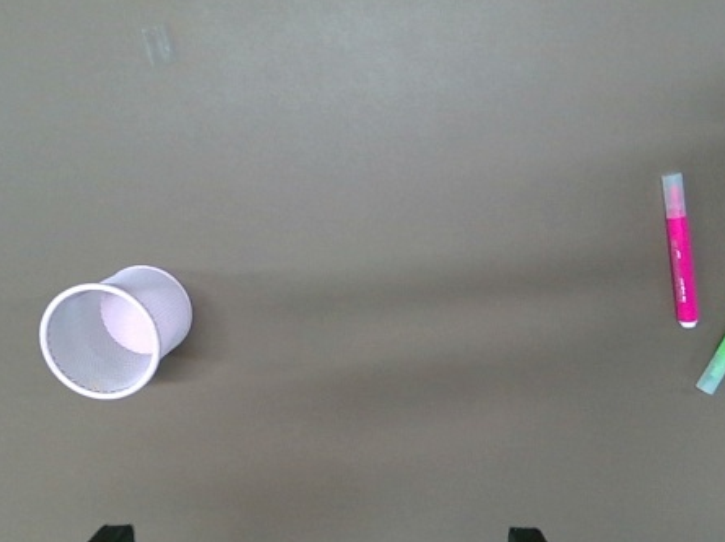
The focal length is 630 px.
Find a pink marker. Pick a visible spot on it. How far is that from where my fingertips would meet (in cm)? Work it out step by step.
Where the fingertips would meet: pixel (323, 541), depth ≈ 16.4 cm
Pink marker: pixel (681, 264), depth ≈ 52.6 cm
Forward = object depth - fingertip depth = 52.6 - 16.4 = 36.2 cm
Right of the fingertips ≈ 27.7 cm
Down from the fingertips ≈ -9.5 cm
Straight-line distance = sqrt(forward^2 + right^2 + down^2) = sqrt(36.2^2 + 27.7^2 + (-9.5)^2) = 46.6 cm
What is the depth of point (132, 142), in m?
0.523
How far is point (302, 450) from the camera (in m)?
0.588
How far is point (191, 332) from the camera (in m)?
0.563
